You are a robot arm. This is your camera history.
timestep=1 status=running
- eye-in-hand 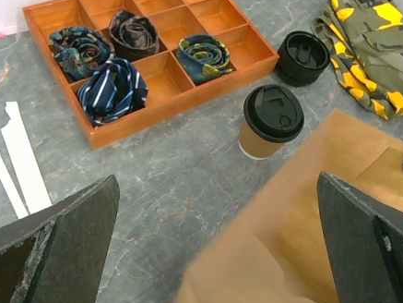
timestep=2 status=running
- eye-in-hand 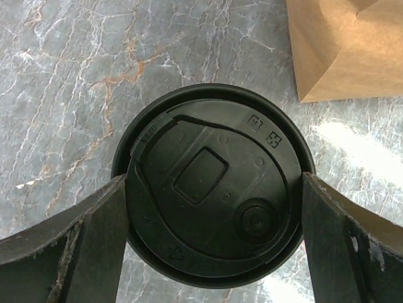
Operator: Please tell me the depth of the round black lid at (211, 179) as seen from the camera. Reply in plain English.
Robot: The photo places the round black lid at (211, 179) at a depth of 14.4 cm.
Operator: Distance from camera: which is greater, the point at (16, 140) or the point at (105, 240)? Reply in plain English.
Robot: Of the pair the point at (16, 140) and the point at (105, 240), the one farther out is the point at (16, 140).
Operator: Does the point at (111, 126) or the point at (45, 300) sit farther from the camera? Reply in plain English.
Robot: Of the point at (111, 126) and the point at (45, 300), the camera is farther from the point at (111, 126).
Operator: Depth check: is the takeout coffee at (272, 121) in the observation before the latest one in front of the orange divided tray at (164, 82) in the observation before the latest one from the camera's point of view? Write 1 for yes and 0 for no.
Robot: 1
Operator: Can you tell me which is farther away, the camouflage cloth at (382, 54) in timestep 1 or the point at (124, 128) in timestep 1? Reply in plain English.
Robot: Ranking the camouflage cloth at (382, 54) in timestep 1 and the point at (124, 128) in timestep 1 by depth, the farther comes out as the camouflage cloth at (382, 54) in timestep 1.
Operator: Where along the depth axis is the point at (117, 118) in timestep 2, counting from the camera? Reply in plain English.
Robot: The camera is separated from the point at (117, 118) in timestep 2 by 25.6 cm.
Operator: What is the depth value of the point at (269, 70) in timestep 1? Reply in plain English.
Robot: The photo places the point at (269, 70) in timestep 1 at a depth of 65.1 cm.
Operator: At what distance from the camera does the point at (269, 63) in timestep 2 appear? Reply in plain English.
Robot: The distance between the lens and the point at (269, 63) in timestep 2 is 25.1 cm.
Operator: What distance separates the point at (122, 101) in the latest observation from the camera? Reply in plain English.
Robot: The z-distance from the camera to the point at (122, 101) in the latest observation is 25.6 cm.
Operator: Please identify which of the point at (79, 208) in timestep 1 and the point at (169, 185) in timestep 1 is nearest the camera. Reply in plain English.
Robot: Of the point at (79, 208) in timestep 1 and the point at (169, 185) in timestep 1, the one in front from the camera's view is the point at (79, 208) in timestep 1.
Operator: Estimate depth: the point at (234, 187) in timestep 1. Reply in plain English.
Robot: The camera sees the point at (234, 187) in timestep 1 at a depth of 54.6 cm.
